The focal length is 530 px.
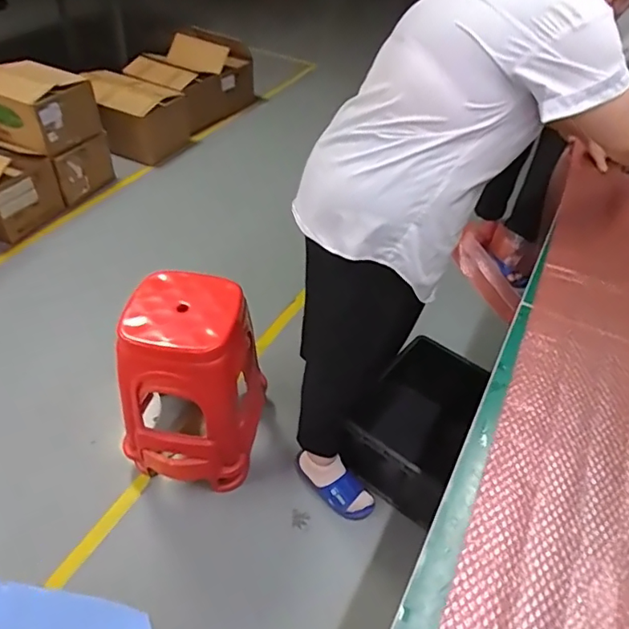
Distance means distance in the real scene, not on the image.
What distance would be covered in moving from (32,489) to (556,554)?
1.576 meters

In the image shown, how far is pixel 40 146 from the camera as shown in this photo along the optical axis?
223.3cm

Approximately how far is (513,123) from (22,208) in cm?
202.0

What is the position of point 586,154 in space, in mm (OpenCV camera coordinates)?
(727, -427, 1405)

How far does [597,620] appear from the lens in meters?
0.575

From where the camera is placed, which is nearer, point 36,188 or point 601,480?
point 601,480

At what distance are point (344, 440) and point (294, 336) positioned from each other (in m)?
0.513

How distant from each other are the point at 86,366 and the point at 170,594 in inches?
31.07

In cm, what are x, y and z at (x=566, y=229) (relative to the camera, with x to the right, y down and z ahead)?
(52.3, -17.6, 109.6)

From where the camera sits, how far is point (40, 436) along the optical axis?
5.434 feet

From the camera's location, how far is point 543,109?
0.897 metres

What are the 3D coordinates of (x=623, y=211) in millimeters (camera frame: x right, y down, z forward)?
(708, -236, 1205)

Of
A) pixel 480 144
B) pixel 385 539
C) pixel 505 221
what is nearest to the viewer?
pixel 480 144

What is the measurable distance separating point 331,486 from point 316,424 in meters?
0.173

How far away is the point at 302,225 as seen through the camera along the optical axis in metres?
1.091

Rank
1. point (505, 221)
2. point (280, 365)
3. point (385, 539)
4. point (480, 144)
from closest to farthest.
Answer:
point (480, 144) → point (385, 539) → point (280, 365) → point (505, 221)

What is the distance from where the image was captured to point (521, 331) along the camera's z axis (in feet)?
3.012

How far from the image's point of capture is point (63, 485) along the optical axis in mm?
1673

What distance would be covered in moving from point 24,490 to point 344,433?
103.2 cm

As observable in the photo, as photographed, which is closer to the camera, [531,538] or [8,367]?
[531,538]

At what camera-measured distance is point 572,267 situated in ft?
3.354

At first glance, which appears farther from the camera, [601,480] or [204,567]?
[204,567]

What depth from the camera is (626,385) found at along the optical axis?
83.5 cm
